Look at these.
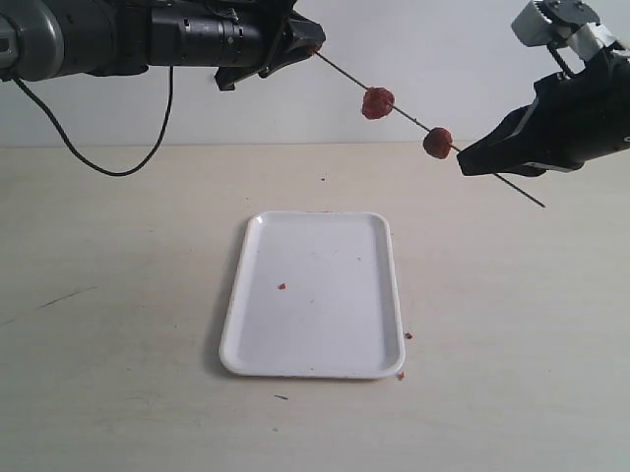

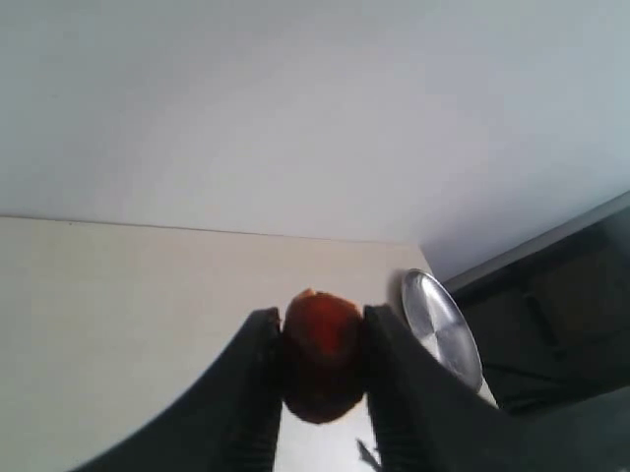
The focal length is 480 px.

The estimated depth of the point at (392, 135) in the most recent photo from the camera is 0.462 m.
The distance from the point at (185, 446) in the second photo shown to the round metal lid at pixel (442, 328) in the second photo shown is 0.760 m.
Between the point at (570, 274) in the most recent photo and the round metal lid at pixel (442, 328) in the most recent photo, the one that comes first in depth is the round metal lid at pixel (442, 328) in the most recent photo.
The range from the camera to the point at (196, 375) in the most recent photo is 0.389 m.
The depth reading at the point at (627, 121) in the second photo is 0.716 m.
